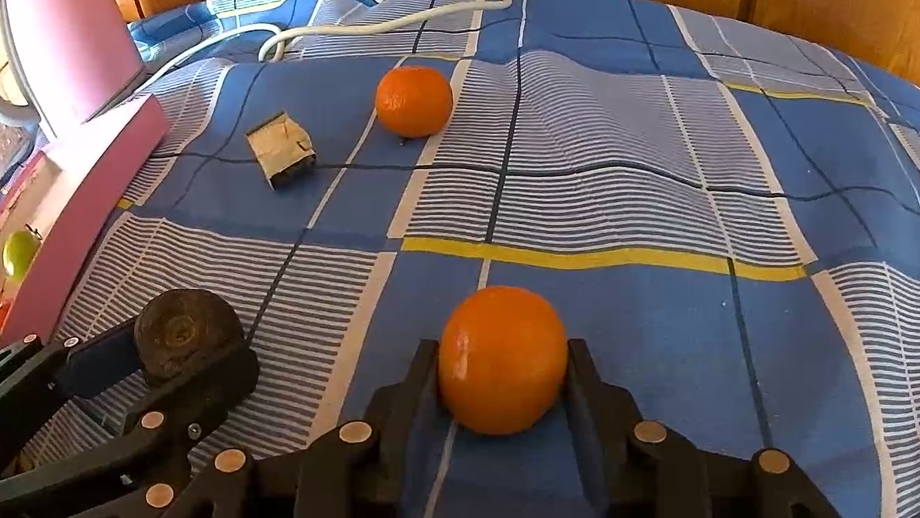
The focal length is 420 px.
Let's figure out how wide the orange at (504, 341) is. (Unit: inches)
approx. 1.3in
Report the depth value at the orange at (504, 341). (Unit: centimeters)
approx. 10.1cm
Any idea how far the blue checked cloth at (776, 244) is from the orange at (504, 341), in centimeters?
approx. 12.7cm
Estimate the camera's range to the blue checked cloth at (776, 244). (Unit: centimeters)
approx. 15.1cm
